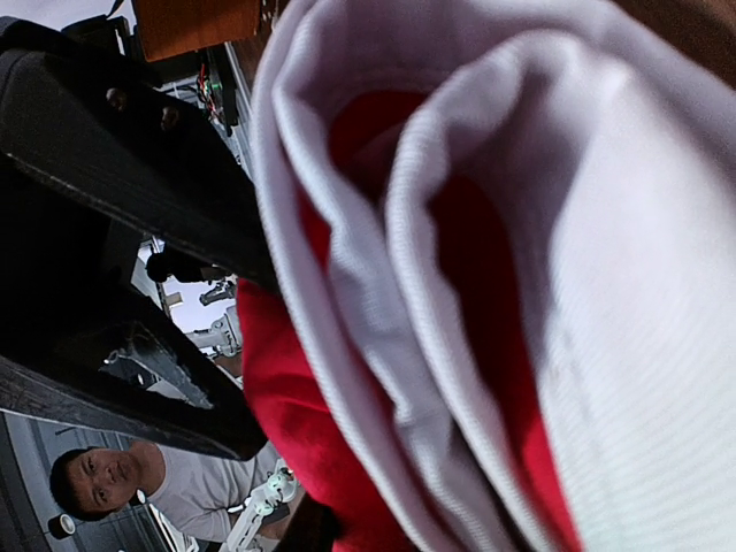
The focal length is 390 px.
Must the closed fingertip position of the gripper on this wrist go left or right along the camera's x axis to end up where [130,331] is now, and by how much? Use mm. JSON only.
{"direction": "left", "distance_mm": 82}

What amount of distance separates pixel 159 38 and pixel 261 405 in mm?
142

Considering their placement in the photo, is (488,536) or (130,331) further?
(130,331)

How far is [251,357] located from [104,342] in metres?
0.06

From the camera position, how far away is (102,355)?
100 millimetres

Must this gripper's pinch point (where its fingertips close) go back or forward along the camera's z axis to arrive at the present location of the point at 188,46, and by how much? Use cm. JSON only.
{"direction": "forward", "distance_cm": 3.9}

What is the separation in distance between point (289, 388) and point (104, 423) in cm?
5.2

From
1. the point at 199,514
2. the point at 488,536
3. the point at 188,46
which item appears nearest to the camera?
the point at 488,536

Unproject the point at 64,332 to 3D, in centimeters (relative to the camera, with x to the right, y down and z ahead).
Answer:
(-8.6, 1.7, 8.5)

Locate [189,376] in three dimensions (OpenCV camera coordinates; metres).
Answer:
(-0.053, 0.030, 0.101)

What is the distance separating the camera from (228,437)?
85 millimetres

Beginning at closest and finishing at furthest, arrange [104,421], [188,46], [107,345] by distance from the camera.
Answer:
[104,421], [107,345], [188,46]

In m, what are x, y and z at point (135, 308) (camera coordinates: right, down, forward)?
(-0.080, 0.012, 0.115)

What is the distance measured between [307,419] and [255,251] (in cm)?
3.5

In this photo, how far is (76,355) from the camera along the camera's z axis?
0.09m

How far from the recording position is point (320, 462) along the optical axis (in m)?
0.07

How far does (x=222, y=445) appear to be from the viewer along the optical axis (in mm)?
83

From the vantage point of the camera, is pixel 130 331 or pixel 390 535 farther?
pixel 130 331

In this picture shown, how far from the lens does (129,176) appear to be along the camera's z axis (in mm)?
61

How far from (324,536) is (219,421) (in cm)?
4.1

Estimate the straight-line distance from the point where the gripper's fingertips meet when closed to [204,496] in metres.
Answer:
1.04

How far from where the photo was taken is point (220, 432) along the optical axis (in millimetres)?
86

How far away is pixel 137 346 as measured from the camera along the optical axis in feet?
0.37

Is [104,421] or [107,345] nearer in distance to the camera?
[104,421]

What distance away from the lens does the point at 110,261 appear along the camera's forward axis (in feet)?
0.37

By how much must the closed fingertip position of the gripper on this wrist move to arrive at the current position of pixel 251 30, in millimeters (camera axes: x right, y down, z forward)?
(-54, -159, 48)

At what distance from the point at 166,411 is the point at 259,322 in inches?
1.34
